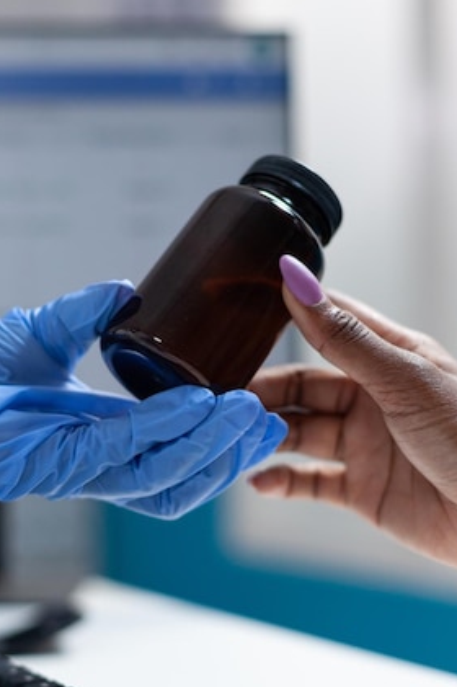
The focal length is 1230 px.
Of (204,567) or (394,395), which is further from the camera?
(204,567)

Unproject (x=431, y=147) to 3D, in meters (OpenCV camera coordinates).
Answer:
(0.18, -0.18, 1.12)

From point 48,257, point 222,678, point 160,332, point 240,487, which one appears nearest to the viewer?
point 160,332

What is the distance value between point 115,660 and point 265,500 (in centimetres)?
46

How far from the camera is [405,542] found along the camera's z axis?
2.56 feet

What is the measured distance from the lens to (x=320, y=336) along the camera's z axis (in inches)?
25.1

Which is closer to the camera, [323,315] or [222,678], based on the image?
[323,315]

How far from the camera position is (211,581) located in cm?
137

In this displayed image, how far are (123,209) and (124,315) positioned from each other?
474mm

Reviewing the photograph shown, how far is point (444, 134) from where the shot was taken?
1102 mm

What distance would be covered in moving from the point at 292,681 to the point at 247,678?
0.11ft

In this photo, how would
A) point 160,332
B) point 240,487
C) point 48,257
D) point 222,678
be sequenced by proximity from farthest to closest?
point 240,487 > point 48,257 > point 222,678 > point 160,332

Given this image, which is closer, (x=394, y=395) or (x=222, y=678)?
(x=394, y=395)

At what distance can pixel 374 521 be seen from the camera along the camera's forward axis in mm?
807

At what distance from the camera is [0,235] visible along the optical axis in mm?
1102

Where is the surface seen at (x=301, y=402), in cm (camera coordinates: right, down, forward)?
(5, 4, 83)

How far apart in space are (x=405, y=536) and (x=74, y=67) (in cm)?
55

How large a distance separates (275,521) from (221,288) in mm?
746

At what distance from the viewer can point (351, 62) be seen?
48.6 inches

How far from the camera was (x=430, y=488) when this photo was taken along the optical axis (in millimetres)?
758

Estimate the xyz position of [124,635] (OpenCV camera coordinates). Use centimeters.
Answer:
(-8, 24, 99)

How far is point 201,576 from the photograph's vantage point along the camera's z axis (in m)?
1.38

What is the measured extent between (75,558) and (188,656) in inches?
19.4
